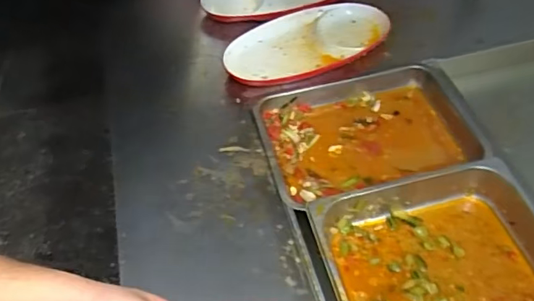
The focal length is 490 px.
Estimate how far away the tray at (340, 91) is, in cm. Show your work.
Edge pixels: (267, 160), (466, 103)
Physical size ~ 35.4 cm
Size in the image = sqrt((466 - 267)**2 + (160 - 103)**2) = 207 px
Distance = focal length * physical size / size in the image = 490 * 35.4 / 207 = 83.8 cm
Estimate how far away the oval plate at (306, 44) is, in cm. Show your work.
Edge pixels: (226, 70), (388, 16)
Physical size ~ 33.3 cm
Size in the image = sqrt((388 - 226)**2 + (70 - 16)**2) = 171 px
Distance = focal length * physical size / size in the image = 490 * 33.3 / 171 = 95.4 cm
